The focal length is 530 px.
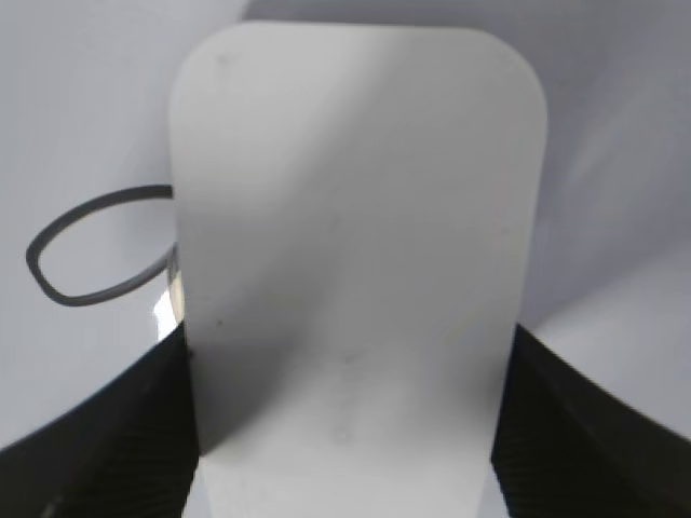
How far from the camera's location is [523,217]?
0.292 ft

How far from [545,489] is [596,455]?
1.9cm

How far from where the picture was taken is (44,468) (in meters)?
0.066

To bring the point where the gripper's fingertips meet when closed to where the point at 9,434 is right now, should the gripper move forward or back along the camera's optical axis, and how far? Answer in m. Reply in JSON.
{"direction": "forward", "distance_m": 0.047}

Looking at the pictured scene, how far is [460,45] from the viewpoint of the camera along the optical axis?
0.263ft

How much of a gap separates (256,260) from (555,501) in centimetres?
6.1

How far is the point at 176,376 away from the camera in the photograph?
95 millimetres

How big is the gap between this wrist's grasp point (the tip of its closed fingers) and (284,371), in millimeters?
21

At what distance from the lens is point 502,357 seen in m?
0.098

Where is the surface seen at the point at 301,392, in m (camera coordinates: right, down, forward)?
(-0.009, 0.030, 0.105)

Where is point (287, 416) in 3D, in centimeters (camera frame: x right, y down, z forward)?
(-1.2, 3.6, 10.8)

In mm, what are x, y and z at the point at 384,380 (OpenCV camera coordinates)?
(7, 27, 103)

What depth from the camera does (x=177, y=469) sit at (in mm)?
97

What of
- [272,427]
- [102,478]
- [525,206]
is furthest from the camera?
[272,427]

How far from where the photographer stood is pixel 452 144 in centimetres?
8.6

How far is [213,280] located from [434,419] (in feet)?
0.168

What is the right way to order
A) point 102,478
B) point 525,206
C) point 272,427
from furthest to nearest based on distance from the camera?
point 272,427 > point 525,206 > point 102,478

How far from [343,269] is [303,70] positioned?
1.36 inches

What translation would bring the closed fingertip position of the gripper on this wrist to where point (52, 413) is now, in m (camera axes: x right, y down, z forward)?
(-0.089, 0.028, 0.041)

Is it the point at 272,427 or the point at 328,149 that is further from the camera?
the point at 272,427

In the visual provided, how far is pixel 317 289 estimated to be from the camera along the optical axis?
97mm

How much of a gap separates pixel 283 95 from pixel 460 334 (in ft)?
0.173

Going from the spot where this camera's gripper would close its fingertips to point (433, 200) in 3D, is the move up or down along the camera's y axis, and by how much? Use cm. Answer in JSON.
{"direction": "up", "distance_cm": 3.2}

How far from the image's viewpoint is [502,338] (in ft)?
0.320

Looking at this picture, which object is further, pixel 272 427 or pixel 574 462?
pixel 272 427

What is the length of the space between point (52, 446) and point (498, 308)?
72mm

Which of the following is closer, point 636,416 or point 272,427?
point 636,416
